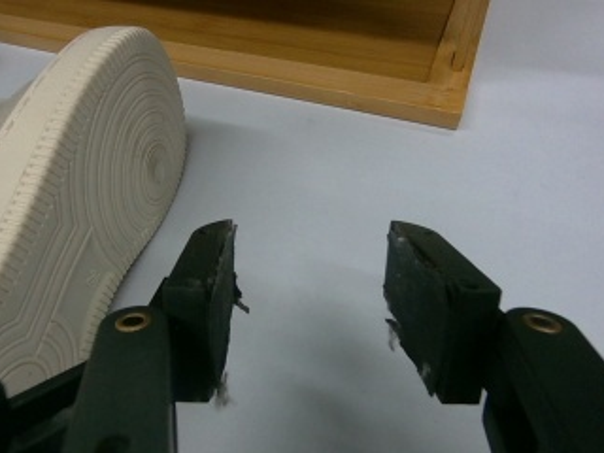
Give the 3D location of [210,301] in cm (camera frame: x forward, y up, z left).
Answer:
(7.3, -1.3, 1.6)

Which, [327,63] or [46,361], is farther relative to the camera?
[327,63]

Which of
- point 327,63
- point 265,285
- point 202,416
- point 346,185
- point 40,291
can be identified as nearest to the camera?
point 40,291

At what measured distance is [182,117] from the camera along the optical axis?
18.5 cm

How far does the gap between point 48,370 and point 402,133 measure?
0.574 feet

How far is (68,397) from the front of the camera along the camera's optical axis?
6.4 cm

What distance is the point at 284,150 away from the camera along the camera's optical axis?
199mm

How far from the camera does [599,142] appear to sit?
19.5 cm

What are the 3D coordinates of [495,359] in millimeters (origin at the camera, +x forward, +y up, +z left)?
(72, -23, -33)

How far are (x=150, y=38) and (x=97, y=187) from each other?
0.203ft

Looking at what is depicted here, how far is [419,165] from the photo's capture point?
0.625 feet

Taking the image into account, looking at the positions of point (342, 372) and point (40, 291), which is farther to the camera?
point (342, 372)

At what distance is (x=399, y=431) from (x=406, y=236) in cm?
6.9

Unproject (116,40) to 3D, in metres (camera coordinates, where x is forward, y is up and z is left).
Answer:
(0.130, 0.061, 0.061)

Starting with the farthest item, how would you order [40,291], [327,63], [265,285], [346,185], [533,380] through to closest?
[327,63] → [346,185] → [265,285] → [40,291] → [533,380]

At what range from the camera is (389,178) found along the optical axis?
187 millimetres

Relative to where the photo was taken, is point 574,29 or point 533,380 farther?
point 574,29

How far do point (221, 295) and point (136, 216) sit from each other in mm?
85

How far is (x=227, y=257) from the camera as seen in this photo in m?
0.092

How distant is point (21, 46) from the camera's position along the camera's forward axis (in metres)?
0.271

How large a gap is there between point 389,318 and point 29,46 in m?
0.295

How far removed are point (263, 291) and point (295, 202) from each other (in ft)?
0.146

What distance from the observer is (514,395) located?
6.6 cm
